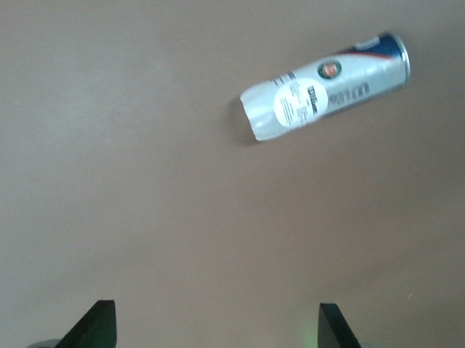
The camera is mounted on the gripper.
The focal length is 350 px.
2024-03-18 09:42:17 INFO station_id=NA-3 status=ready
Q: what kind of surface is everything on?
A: a plain, smooth beige-grey surface
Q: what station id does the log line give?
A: NA-3
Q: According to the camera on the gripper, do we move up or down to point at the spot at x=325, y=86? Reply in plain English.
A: Shift up, then it points at the spot at x=325, y=86.
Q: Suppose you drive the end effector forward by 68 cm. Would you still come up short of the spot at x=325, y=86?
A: nope
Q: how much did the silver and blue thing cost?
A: the photo doesn't show a price, so i can't tell what it cost.
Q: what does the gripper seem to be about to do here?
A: probably pick up the can
